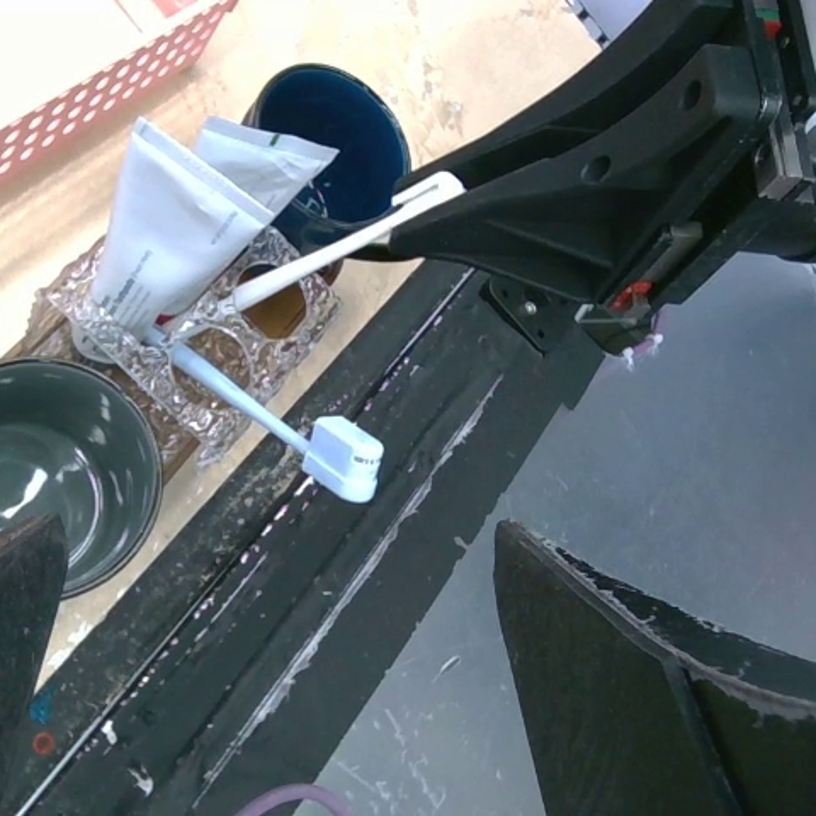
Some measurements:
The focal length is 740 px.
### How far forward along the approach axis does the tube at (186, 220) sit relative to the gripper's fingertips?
~13 cm.

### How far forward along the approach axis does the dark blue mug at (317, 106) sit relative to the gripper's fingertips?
~30 cm.

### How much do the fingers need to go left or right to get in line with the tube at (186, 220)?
Left by 3 cm.

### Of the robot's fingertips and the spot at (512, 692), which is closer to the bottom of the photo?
The spot at (512, 692).

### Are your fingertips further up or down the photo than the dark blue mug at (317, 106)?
Down.

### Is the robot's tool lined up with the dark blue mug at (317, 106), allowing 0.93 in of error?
Nope.

